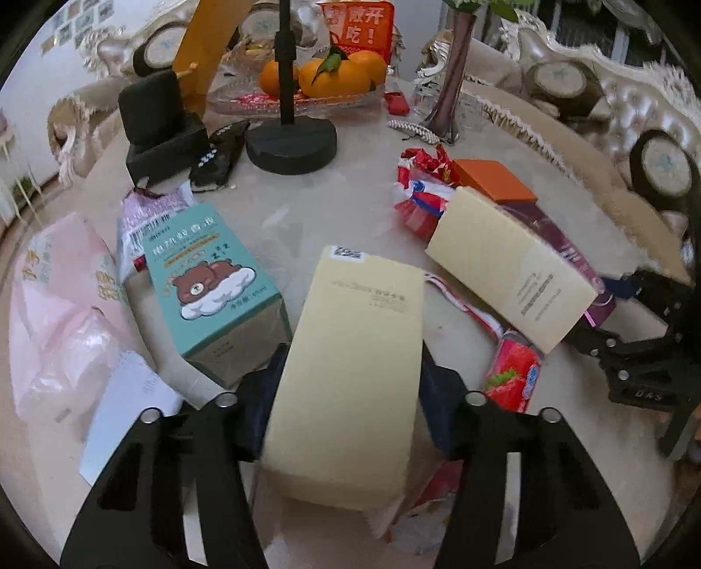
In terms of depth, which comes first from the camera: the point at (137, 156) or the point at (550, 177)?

The point at (137, 156)

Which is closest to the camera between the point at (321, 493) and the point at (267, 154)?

The point at (321, 493)

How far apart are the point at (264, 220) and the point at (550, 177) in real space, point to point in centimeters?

42.0cm

